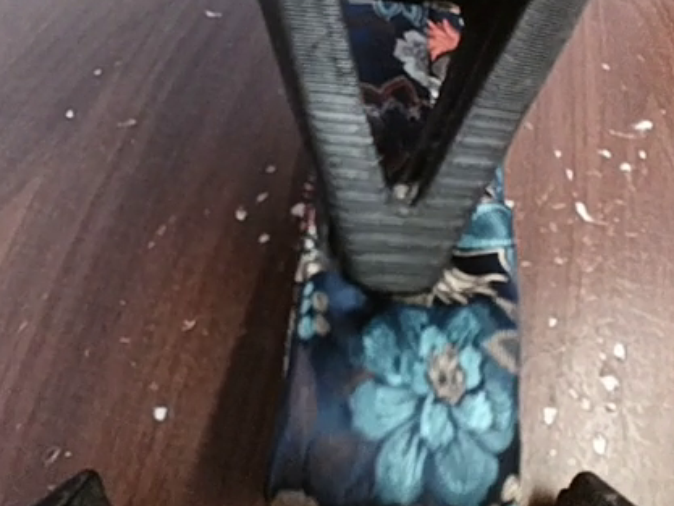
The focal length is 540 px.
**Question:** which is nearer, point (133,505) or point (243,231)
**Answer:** point (133,505)

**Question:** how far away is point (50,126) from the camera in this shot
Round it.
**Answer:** approximately 16 cm

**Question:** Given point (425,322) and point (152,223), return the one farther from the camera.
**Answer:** point (152,223)

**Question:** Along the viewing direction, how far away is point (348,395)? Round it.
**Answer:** approximately 8 cm

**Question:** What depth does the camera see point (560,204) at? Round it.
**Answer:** approximately 14 cm

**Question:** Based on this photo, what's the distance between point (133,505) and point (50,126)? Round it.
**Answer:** approximately 12 cm

